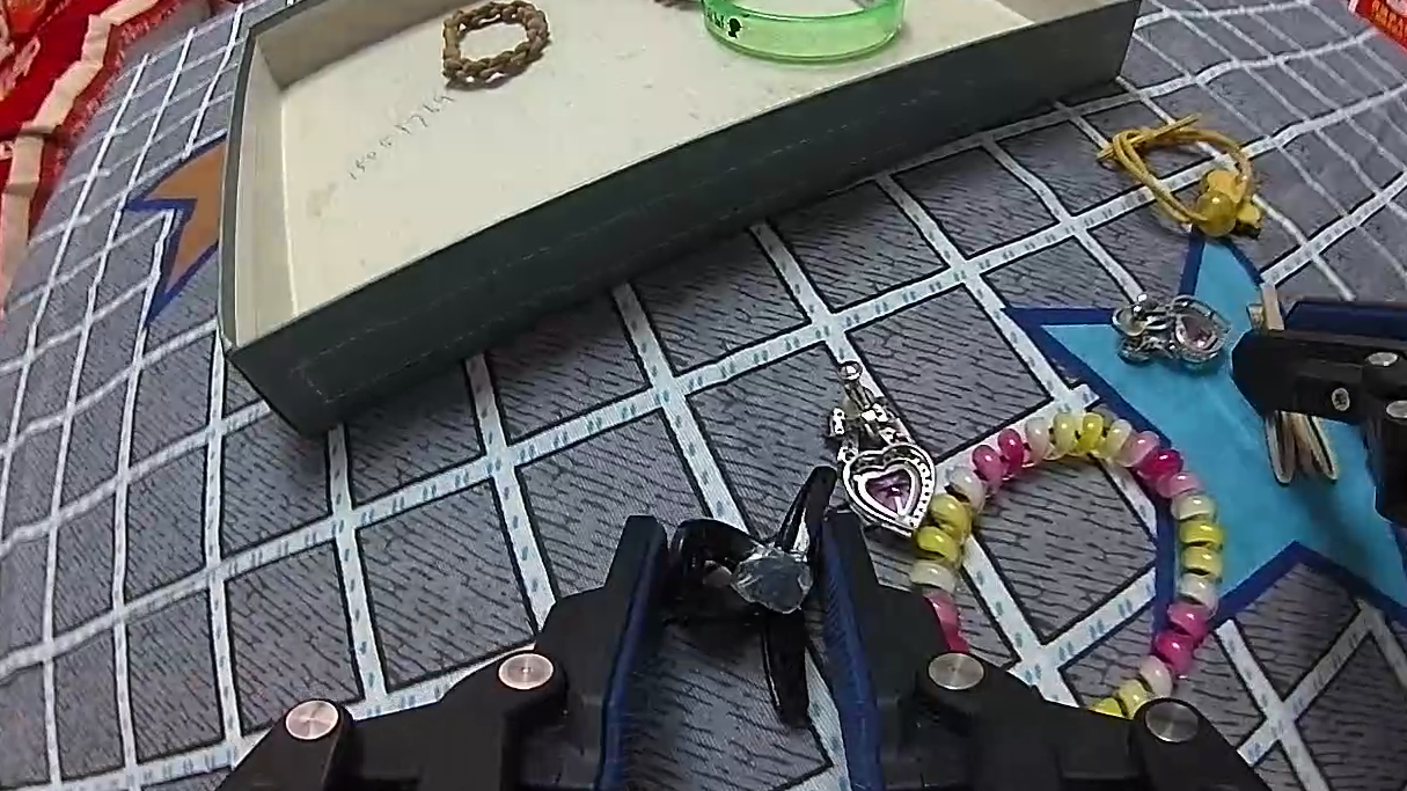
Side to side, the width of the silver heart charm at (886, 482) is about 2 cm.
The depth of the silver heart charm at (886, 482) is 14 cm.
From where the picture was taken, the black hair clip is about 12 cm away.
